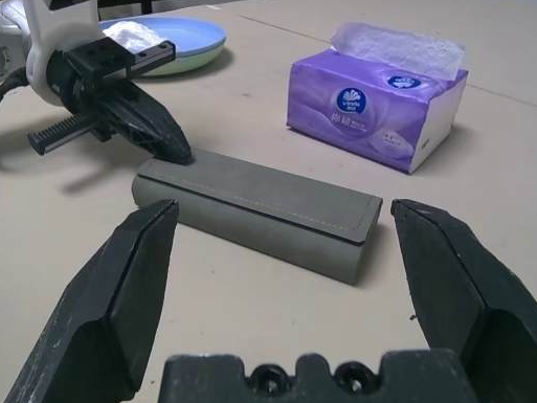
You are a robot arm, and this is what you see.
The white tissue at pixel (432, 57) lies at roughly 12.7 inches from the camera.
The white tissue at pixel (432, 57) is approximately 1.1 inches in width.
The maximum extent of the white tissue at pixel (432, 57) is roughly 4.2 inches.
